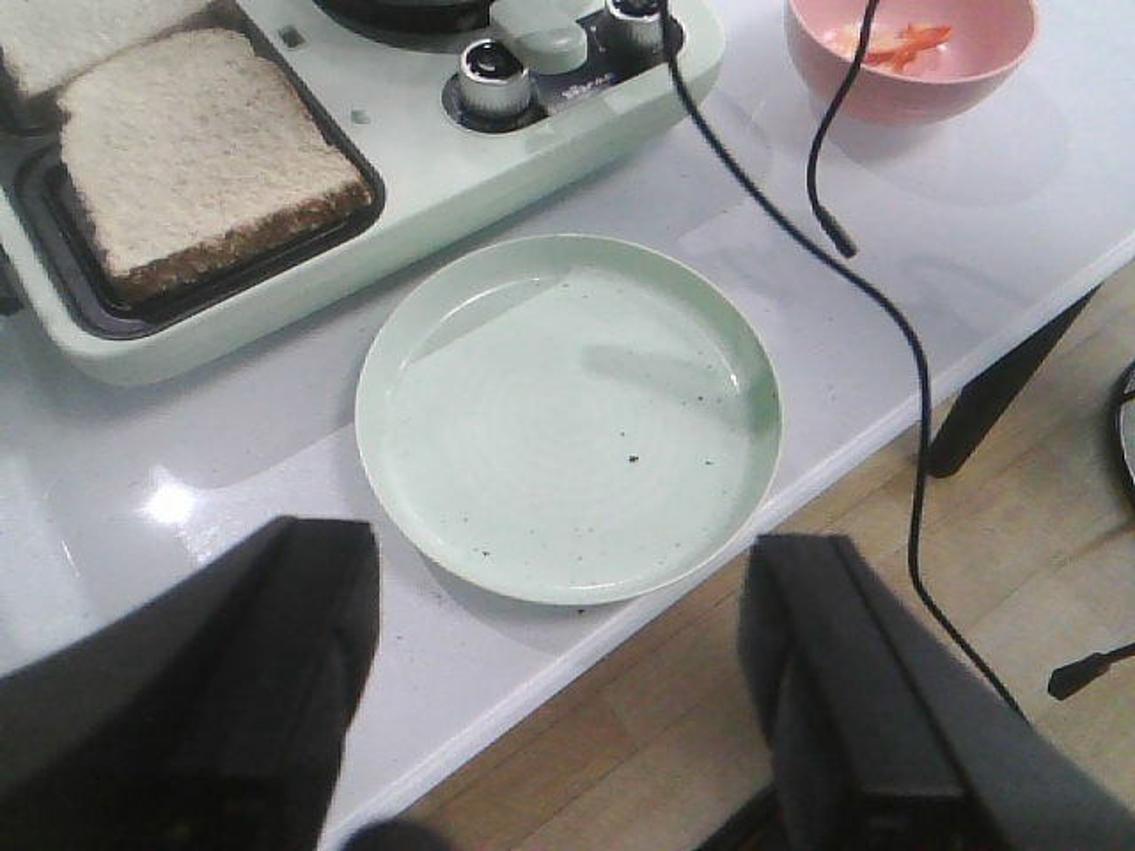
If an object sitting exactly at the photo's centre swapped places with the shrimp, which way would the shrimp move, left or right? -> Left.
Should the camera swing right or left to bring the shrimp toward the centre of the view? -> Right.
